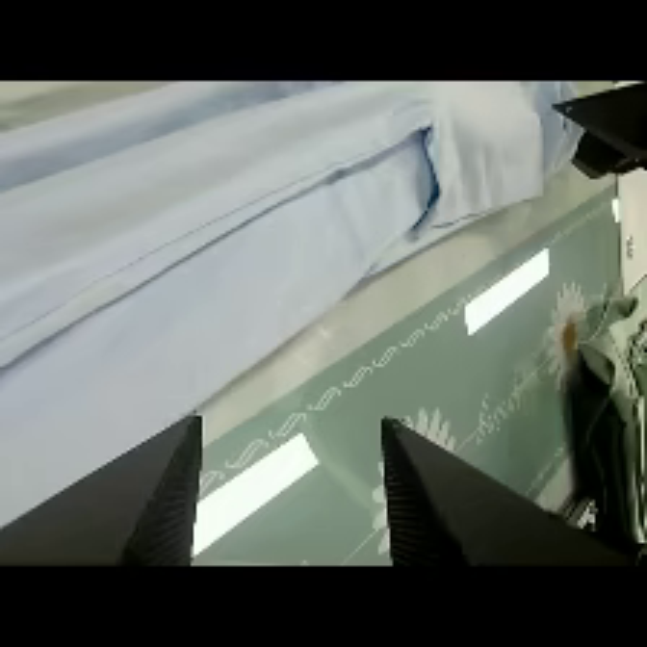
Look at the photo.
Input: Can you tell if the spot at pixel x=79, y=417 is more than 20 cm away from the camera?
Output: Yes
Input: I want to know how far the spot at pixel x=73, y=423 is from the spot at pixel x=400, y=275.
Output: Looks like 24.9 cm.
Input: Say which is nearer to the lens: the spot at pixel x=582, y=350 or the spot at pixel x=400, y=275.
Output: The spot at pixel x=400, y=275, by the look of it.
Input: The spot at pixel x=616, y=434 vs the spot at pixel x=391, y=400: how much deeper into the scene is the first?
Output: Approximately 27.6 cm.
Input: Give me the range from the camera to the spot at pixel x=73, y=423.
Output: The depth is 28.6 cm.
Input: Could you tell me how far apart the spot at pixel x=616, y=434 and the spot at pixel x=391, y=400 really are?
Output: The distance is about 39.8 cm.
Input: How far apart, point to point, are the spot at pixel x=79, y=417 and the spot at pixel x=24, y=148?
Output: About 10.8 cm, straight-line.
